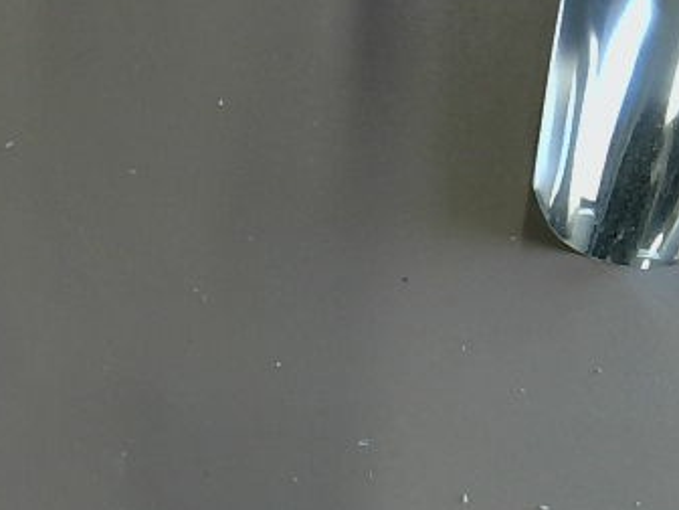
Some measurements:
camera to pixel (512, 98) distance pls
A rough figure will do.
35 cm
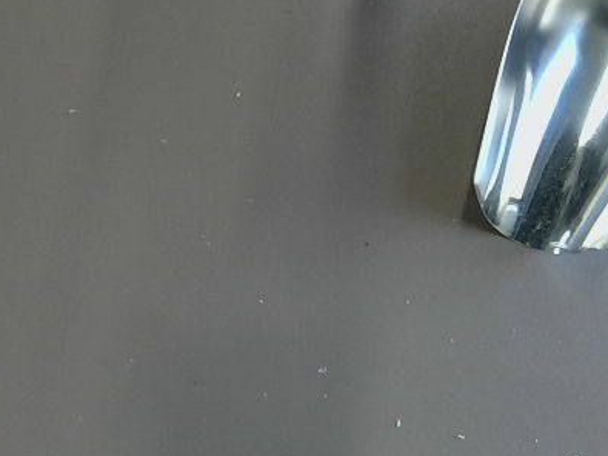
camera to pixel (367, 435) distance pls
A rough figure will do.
33 cm
